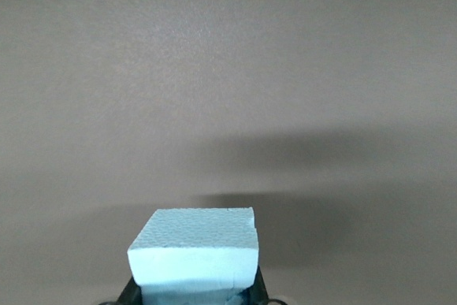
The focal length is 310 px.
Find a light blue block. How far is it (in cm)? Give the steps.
Location: (194, 256)
Opposite edges: (141, 287), (249, 286)
Apparent size = √((249 - 141)² + (287 - 286)²) = 108 px
True size ≈ 4.7 cm
Distance = focal length · true size / apparent size = 310 · 4.7 / 108 = 13.5 cm
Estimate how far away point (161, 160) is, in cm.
25.7
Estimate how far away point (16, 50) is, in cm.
24.1
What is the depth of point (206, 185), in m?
0.261
